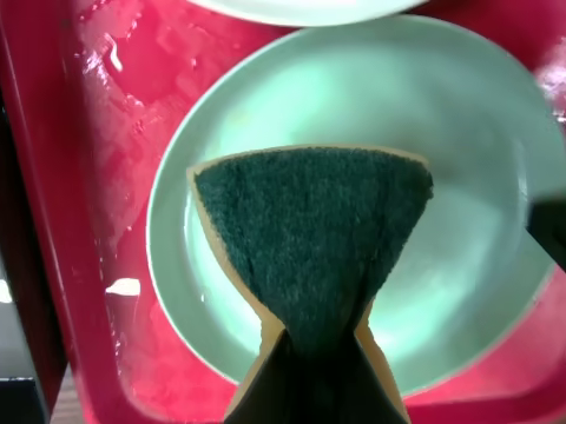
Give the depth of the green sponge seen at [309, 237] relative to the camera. around 3.6 inches
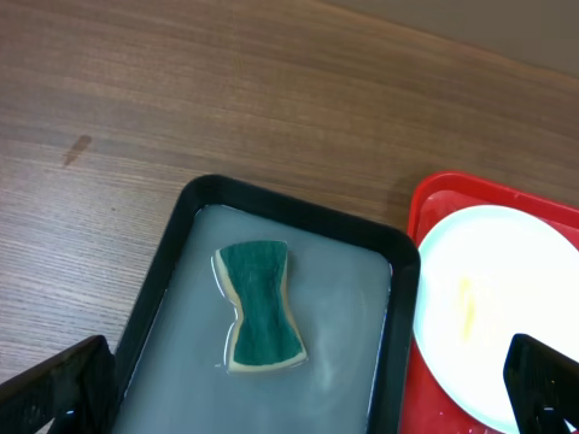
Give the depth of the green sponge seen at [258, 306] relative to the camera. around 10.9 inches
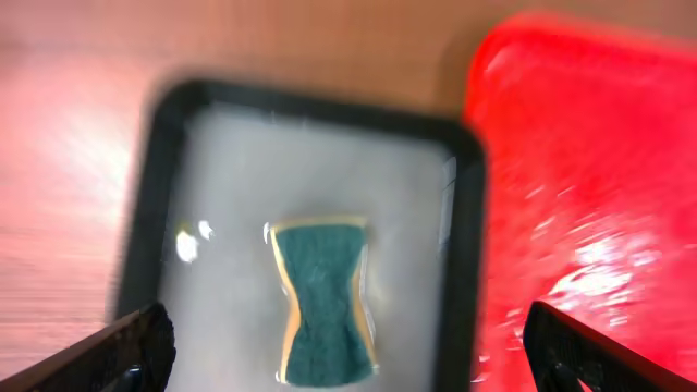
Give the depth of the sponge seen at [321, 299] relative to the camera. around 7.4 inches
